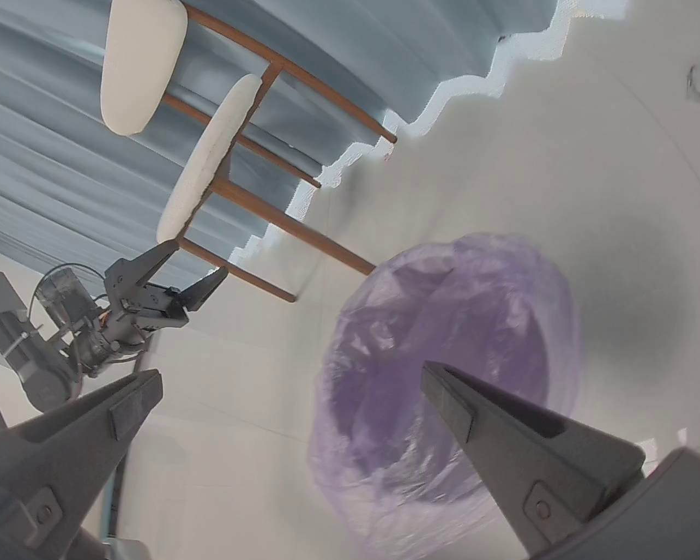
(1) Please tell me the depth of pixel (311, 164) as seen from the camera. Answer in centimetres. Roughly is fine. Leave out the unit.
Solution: 91
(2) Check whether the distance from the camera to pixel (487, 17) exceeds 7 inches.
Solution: Yes
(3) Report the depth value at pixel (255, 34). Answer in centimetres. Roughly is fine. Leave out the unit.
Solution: 48
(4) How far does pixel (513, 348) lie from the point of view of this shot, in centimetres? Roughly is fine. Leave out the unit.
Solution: 19
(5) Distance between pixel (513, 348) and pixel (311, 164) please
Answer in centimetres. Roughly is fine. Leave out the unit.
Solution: 88
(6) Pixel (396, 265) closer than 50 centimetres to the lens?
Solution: Yes
